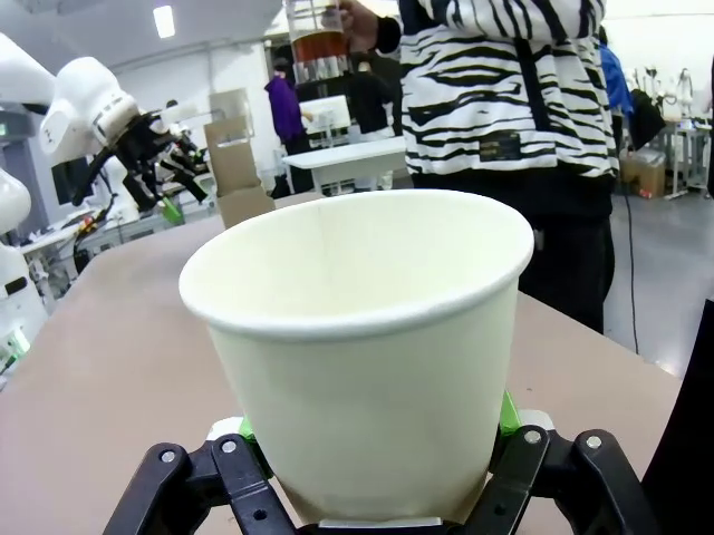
[request] what is distance of the surface at (215, 65) to the camera
Round it.
[reply] ~563 cm
[request] Camera-to-surface at (528, 137) range? Round it.
[reply] ~45 cm
[request] Give the depth of the surface at (193, 476) relative to the camera. Round it.
[reply] ~9 cm
[request] how far is it the surface at (232, 45) to the surface at (248, 482)
Round it.
[reply] ~698 cm
[request] What is the distance between the camera and the surface at (503, 477)? Round it.
[reply] ~8 cm
